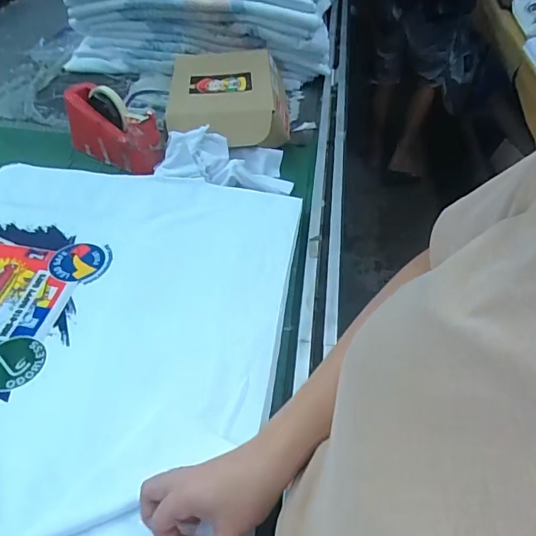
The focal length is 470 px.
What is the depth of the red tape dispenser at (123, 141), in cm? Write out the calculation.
Opposite edges: (64, 101), (165, 149)
Physical size ≈ 20.2 cm
Apparent size = sqrt((165 - 64)^2 + (149 - 101)^2) = 112 px
Distance from the camera = focal length * physical size / apparent size = 470 * 20.2 / 112 = 84.8 cm
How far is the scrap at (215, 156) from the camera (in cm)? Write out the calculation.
Opposite edges: (156, 167), (293, 187)
Physical size ≈ 24.4 cm
Apparent size = sqrt((293 - 156)^2 + (187 - 167)^2) = 138 px
Distance from the camera = focal length * physical size / apparent size = 470 * 24.4 / 138 = 83.1 cm
